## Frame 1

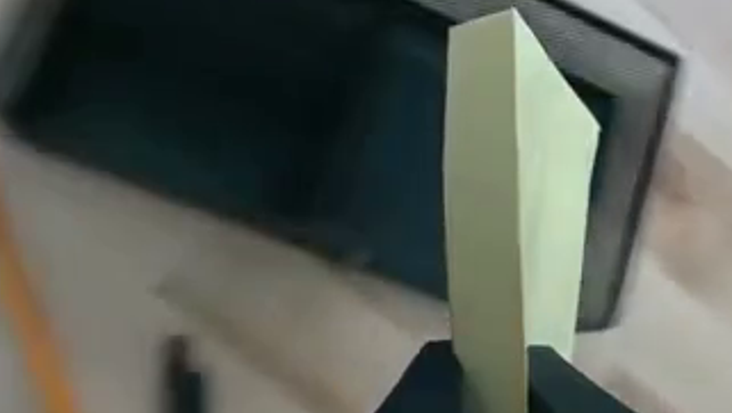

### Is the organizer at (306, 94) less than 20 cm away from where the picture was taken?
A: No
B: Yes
A

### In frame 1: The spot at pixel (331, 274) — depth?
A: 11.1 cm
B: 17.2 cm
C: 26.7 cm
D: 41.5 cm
C

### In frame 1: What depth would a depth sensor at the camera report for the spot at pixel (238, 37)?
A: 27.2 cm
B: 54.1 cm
A

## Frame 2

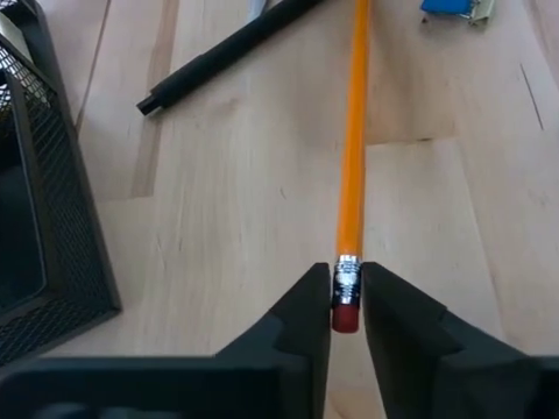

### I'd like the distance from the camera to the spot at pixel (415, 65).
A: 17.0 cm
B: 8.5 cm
A

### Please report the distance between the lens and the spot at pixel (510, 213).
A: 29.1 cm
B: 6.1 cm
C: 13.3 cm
C

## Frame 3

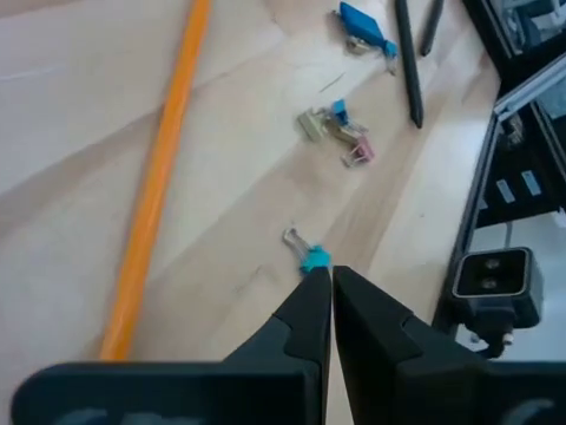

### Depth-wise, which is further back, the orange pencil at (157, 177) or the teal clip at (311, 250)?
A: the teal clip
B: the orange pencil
A

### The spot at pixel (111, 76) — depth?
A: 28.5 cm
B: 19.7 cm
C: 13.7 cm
C

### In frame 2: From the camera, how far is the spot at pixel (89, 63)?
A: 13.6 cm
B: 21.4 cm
B

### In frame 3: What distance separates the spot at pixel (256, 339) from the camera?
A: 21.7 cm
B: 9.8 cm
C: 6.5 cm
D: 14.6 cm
C

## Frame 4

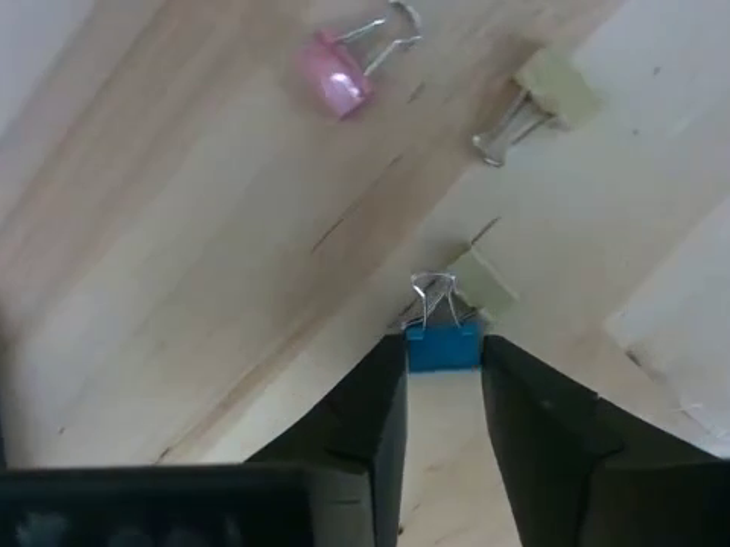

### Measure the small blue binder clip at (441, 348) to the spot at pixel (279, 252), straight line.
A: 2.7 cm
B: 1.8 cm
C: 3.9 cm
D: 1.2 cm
C

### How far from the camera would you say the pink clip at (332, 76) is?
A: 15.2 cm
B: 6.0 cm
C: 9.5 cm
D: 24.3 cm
C

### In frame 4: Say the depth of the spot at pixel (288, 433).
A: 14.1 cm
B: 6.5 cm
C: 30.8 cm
B

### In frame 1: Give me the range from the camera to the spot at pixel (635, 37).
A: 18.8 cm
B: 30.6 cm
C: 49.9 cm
B

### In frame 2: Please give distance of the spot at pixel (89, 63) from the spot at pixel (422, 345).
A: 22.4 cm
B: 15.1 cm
A

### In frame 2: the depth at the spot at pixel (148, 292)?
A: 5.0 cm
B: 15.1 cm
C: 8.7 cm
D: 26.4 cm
B

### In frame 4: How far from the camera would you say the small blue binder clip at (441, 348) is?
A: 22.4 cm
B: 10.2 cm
B

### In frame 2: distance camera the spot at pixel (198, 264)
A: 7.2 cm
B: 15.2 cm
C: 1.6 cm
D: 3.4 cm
B

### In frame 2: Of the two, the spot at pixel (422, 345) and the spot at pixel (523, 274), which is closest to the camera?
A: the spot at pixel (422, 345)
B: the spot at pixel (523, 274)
A

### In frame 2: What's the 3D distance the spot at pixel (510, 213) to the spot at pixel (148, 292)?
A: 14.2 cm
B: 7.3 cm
A

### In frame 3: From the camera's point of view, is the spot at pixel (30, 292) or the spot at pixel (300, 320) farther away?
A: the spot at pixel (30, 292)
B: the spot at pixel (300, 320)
A

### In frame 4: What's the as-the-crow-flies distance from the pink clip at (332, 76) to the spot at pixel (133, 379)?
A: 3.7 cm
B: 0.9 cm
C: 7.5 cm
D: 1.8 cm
C

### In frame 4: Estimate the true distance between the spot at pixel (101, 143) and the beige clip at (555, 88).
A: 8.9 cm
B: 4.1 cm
A

